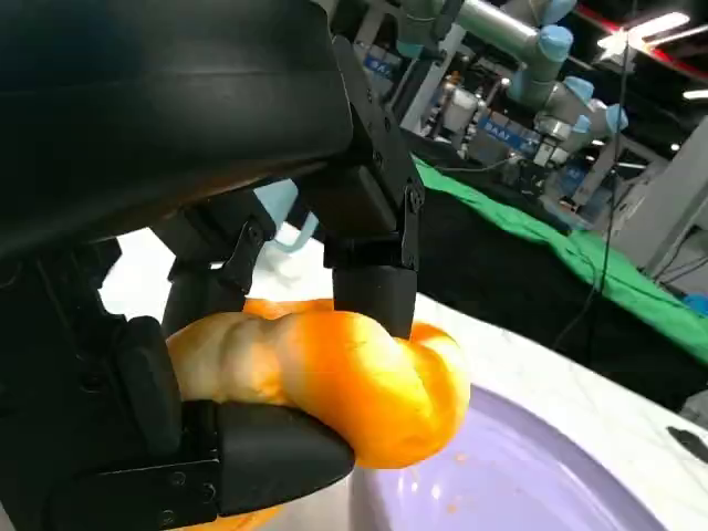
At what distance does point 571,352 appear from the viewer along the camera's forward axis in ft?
2.508

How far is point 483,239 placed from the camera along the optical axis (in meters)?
0.731

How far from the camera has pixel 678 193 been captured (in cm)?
135.4

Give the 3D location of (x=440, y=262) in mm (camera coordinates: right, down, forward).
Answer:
(139, -8, 752)

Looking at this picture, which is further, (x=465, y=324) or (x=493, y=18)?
(x=493, y=18)

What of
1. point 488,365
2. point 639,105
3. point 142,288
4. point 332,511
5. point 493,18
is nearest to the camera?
point 332,511

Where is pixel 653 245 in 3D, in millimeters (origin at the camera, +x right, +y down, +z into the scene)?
(909, -69, 1337)

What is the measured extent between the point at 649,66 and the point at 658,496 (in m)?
5.272

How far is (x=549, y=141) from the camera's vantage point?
108.9 centimetres

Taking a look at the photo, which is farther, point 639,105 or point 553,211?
point 639,105

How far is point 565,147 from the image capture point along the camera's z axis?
1.116m

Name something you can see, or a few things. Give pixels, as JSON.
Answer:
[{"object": "bread", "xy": [332, 375]}]

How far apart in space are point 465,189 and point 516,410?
545mm

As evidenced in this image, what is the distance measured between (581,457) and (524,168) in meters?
0.949

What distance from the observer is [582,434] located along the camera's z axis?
37.7 centimetres

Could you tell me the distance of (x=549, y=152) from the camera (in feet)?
3.582

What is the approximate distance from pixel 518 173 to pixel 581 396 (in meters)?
0.779

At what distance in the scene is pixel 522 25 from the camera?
1.018 m
